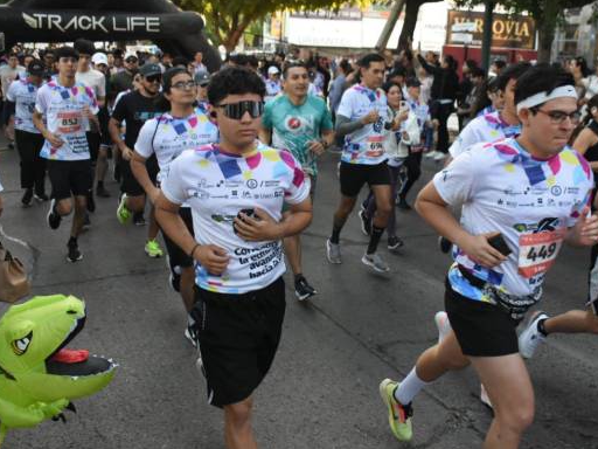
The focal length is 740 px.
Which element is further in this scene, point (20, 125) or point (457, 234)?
point (20, 125)

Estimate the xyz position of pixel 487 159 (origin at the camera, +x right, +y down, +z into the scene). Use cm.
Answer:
(81, -28, 314)

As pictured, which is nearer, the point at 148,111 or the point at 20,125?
the point at 148,111

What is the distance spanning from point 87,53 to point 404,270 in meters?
6.10

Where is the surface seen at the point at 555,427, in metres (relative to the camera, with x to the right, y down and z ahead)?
(1.45, 1.15, 4.10)

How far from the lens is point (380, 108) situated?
717 centimetres

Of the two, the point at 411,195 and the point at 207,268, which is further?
the point at 411,195

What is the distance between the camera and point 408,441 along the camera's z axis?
12.9 feet

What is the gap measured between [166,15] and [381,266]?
11152 mm

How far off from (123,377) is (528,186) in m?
2.91

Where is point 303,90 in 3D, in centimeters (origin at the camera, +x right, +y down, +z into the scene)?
(4, -115, 636)

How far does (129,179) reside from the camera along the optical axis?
24.7 ft

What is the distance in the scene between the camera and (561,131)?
309cm

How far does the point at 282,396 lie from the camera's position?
4483mm

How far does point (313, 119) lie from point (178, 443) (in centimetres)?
331

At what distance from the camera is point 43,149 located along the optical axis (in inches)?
305

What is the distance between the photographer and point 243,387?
10.3 feet

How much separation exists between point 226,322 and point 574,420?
2.25m

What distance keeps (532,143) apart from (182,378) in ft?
8.90

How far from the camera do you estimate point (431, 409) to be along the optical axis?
4.29 metres

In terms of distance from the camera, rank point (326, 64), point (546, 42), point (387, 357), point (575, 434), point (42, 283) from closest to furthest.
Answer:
point (575, 434) → point (387, 357) → point (42, 283) → point (546, 42) → point (326, 64)

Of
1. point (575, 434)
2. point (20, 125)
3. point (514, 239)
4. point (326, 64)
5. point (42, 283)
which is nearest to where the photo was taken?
point (514, 239)

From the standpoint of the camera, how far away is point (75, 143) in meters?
7.63
